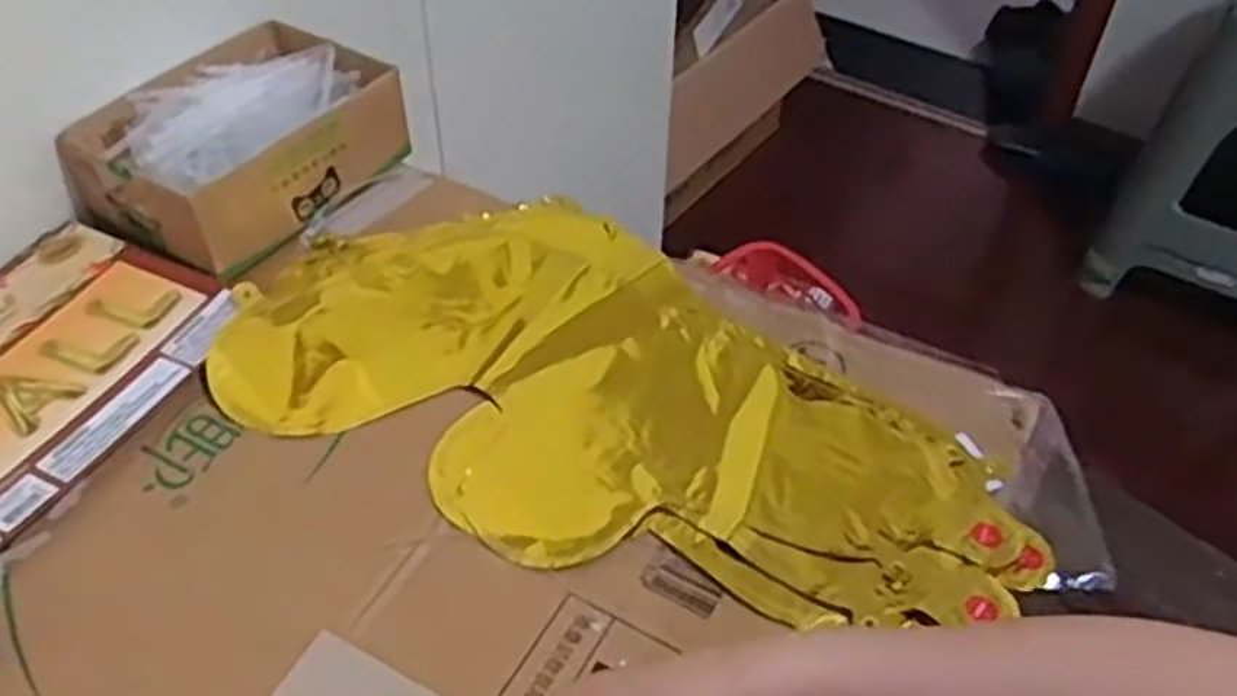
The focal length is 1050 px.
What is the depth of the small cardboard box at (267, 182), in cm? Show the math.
Opposite edges: (105, 227), (393, 65)
Real size ≈ 22.1 cm
Apparent size = √((393 − 105)² + (227 − 65)²) = 330 px
Distance = focal length × real size / apparent size = 1050 × 22.1 / 330 = 70.3 cm
